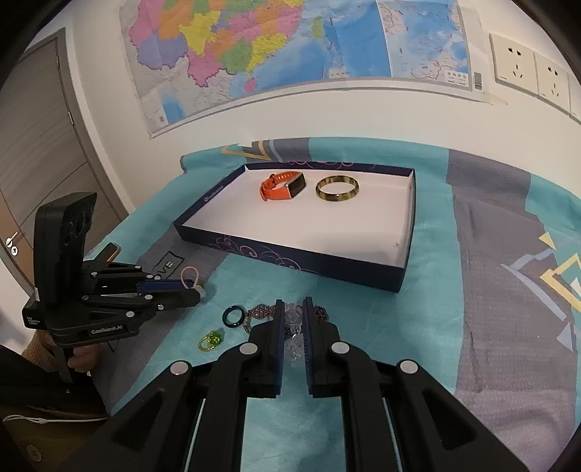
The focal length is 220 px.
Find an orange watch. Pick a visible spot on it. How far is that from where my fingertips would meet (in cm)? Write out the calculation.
Where the fingertips would meet: at (293, 312), depth ≈ 12.9 cm
Orange watch: at (293, 179), depth ≈ 30.5 cm
Ahead = object depth − fingertip depth = 30.5 − 12.9 = 17.6 cm
Right of the fingertips ≈ 0.1 cm
Down from the fingertips ≈ -13.9 cm
Straight-line distance = √(ahead² + right² + down²) = √(17.6² + 0.1² + (-13.9)²) = 22.4 cm
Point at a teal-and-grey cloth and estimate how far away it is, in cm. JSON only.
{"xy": [475, 312], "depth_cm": 13.5}
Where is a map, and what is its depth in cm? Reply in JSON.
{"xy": [196, 74], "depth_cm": 37.5}
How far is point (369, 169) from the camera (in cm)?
29.0
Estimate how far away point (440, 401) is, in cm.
4.6
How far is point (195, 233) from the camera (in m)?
0.267
